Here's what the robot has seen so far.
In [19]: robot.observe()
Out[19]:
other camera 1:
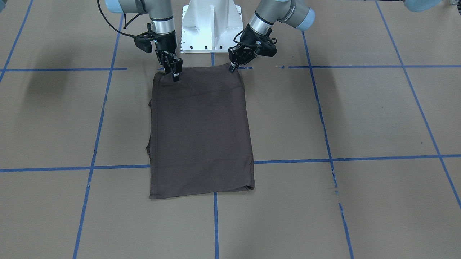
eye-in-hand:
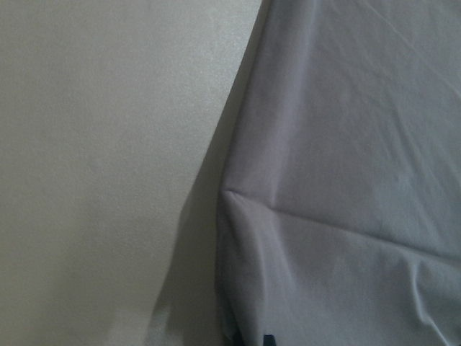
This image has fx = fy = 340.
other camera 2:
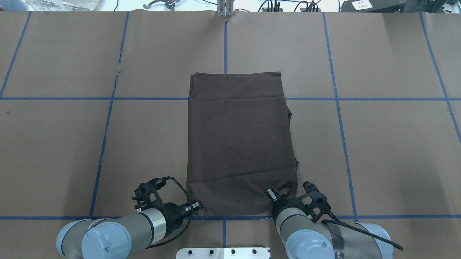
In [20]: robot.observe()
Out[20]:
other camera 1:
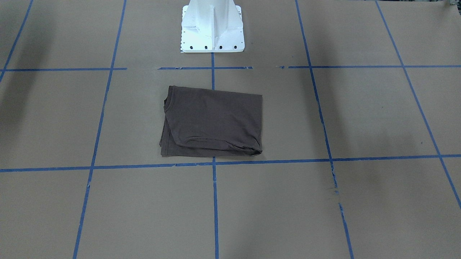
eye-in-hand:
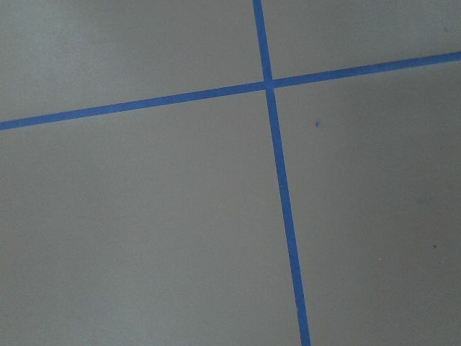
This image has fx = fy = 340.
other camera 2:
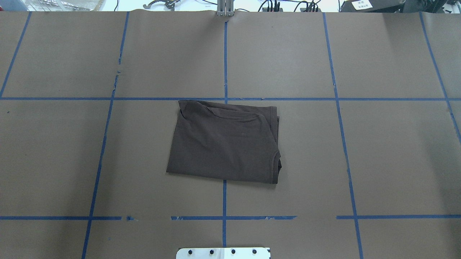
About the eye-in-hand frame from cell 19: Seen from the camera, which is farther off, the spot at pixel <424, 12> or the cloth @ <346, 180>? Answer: The spot at pixel <424, 12>
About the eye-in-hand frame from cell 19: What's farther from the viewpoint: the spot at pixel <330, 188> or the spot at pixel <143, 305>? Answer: The spot at pixel <330, 188>
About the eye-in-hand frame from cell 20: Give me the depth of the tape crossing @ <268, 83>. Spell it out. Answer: Thirty-nine centimetres
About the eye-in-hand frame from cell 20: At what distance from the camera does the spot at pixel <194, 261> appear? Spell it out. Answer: Thirty-nine centimetres
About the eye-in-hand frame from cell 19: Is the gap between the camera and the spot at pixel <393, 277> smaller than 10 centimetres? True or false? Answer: False
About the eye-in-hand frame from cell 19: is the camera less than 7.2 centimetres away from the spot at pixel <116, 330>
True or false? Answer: False
